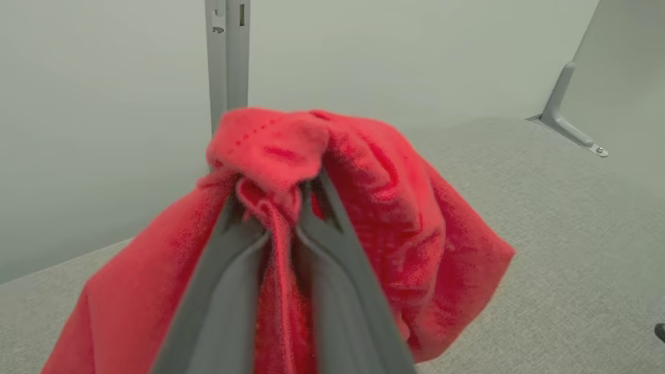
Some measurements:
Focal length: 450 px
**What is the true 3D distance from point 625,289 to point 584,231? Round it.**
The distance is about 8cm.

**In this picture, how far from the camera is point 49,277? Round it.**
I'd say 42cm.

**Give the depth of point 464,356 relative to the camera. Round it.**
Approximately 42cm.

**What is the distance between the camera and point 611,325? Round it.**
Point 611,325 sits about 49cm away.

